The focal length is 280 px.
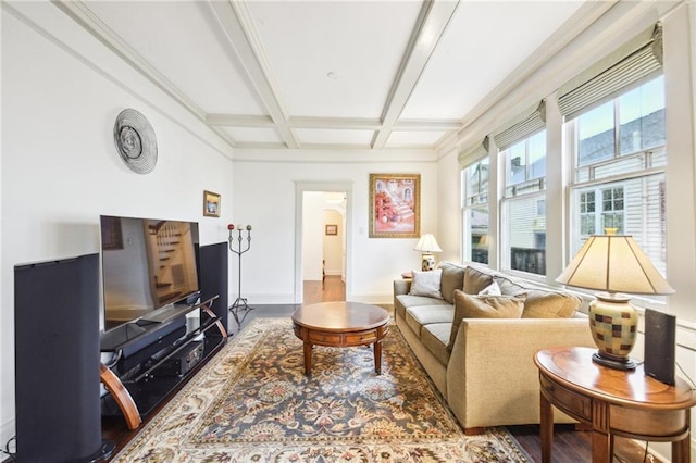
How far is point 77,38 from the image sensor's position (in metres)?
2.01

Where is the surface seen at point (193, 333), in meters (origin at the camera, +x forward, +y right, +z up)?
(2.83, -1.57, -1.03)

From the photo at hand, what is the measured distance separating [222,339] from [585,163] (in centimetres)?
398

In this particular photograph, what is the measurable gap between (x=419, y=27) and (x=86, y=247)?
9.88ft

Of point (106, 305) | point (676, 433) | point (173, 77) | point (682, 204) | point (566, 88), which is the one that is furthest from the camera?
point (173, 77)

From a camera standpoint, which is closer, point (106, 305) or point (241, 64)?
point (106, 305)

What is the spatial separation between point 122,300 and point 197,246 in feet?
3.65

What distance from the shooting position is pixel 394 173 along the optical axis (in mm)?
5258

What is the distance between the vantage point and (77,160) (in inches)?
81.1

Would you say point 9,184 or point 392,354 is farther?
point 392,354

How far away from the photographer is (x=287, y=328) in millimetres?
3711

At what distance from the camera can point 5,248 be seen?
1.59m

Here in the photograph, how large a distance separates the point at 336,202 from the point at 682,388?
7.48 m

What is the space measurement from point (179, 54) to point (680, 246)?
385 cm

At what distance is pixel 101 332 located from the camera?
2.10 m

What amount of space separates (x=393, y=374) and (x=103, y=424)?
7.06ft

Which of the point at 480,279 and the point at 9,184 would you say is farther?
the point at 480,279

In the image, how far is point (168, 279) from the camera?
255 centimetres

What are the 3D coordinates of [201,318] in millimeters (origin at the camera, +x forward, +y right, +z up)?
(3322, -1742, -1042)

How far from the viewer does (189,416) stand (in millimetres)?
1952

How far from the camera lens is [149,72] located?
269 cm

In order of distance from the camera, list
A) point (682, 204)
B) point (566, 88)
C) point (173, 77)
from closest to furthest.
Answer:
point (682, 204), point (566, 88), point (173, 77)

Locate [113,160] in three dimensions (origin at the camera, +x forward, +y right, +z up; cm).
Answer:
(240, -202, 61)
